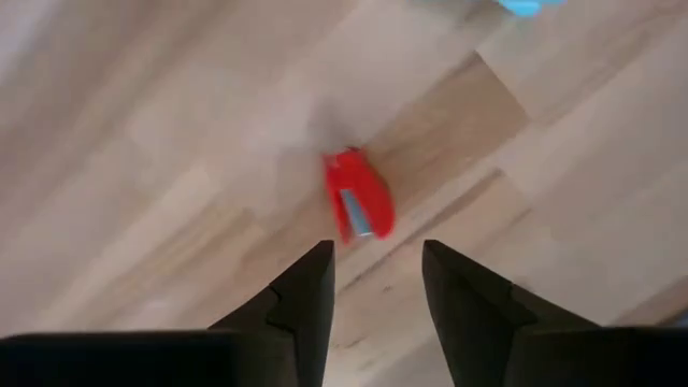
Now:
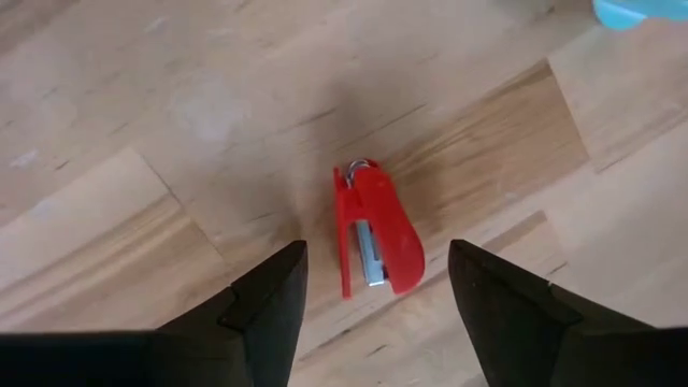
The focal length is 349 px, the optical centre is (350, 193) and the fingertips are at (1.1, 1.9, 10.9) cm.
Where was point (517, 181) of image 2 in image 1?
[473, 146]
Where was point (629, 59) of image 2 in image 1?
[548, 36]
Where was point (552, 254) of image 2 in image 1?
[515, 201]
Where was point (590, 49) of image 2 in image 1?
[510, 36]
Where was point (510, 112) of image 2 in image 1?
[454, 95]
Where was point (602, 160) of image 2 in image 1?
[544, 120]
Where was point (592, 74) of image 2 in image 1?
[517, 54]
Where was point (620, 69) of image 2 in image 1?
[542, 45]
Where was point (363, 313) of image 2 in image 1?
[368, 263]
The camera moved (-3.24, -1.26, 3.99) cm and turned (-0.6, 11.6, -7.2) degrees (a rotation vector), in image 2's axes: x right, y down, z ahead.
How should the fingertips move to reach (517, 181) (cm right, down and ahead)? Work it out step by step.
In image 1: (473, 146)
Lens distortion: small
With the camera's turn undone = (473, 146) rotated by (0.6, -11.6, 7.2) degrees = (403, 155)
Shift in x = 403 - 517 = -114 px
Pixels from centre = 403 - 350 = 53 px
Depth = (focal length · move right - pixels from centre · move ahead) / shift = (349 · (-3.24) - 53 · 3.99) / (-114) = (-1130.76 - 211.47) / (-114) = -1342.23 / (-114) = 11.8 cm
Right of the camera = (x - centre x) · depth / focal length = (517 - 350) · 11.8 / 349 = 5.6 cm
Down from the camera = (y - centre y) · depth / focal length = (181 - 193) · 11.8 / 349 = -0.4 cm
Offset = (right, down, depth) - fingertips = (5.6, -0.4, 11.8) - (1.1, 1.9, 10.9) = (4.5, -2.3, 0.9) cm
Would the fingertips close on that exact spot? no
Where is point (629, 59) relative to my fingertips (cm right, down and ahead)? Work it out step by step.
In image 1: (548, 36)
Lens distortion: small
With the camera's turn undone = (548, 36) rotated by (0.6, -11.6, 7.2) degrees = (480, 66)
Shift in x = 480 - 629 = -149 px
Pixels from centre = 480 - 350 = 130 px
Depth = (focal length · move right - pixels from centre · move ahead) / shift = (349 · (-3.24) - 130 · 3.99) / (-149) = (-1130.76 - 518.7) / (-149) = -1649.46 / (-149) = 11.1 cm
Right of the camera = (x - centre x) · depth / focal length = (629 - 350) · 11.1 / 349 = 8.9 cm
Down from the camera = (y - centre y) · depth / focal length = (59 - 193) · 11.1 / 349 = -4.3 cm
Offset = (right, down, depth) - fingertips = (8.9, -4.3, 11.1) - (1.1, 1.9, 10.9) = (7.8, -6.2, 0.2) cm
Would the fingertips close on that exact spot? no
